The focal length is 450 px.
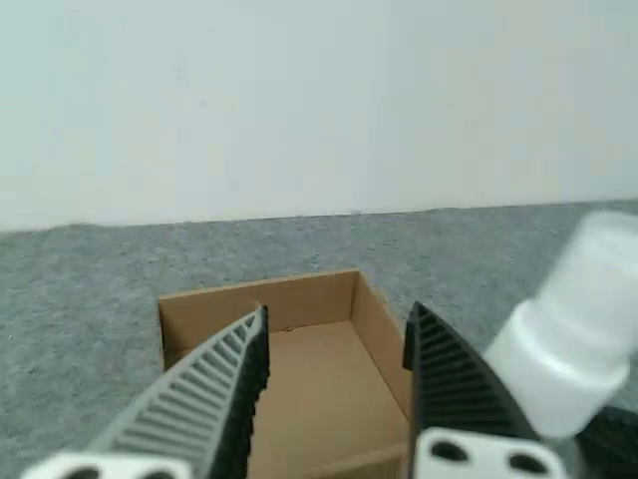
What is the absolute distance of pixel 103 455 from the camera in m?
0.075

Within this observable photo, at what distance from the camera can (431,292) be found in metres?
0.477

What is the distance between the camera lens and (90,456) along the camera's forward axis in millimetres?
74

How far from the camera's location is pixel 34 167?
475mm

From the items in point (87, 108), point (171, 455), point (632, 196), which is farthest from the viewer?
point (632, 196)

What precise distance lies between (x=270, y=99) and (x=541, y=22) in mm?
306

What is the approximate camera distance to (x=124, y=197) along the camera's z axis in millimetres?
519

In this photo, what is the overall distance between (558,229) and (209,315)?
467 millimetres

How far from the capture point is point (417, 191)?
60.2 centimetres

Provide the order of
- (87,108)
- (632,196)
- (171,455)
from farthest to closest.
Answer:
1. (632,196)
2. (87,108)
3. (171,455)

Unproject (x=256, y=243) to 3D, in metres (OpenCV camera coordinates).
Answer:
(-0.069, 0.000, 0.512)

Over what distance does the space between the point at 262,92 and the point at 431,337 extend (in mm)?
421

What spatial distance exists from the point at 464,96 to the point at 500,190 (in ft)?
0.545

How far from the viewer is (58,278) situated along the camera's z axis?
0.435m

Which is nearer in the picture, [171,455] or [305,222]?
[171,455]

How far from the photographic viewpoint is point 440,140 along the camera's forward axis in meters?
0.560

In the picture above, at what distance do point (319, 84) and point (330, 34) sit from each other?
50 mm

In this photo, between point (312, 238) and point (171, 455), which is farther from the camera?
point (312, 238)

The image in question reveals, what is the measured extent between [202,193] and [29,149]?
17.9 cm

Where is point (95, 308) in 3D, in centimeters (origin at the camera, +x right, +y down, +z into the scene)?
(-19.9, 5.8, 40.6)

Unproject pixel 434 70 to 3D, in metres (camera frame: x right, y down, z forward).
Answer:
(0.130, -0.193, 0.502)

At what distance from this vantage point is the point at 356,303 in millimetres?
411
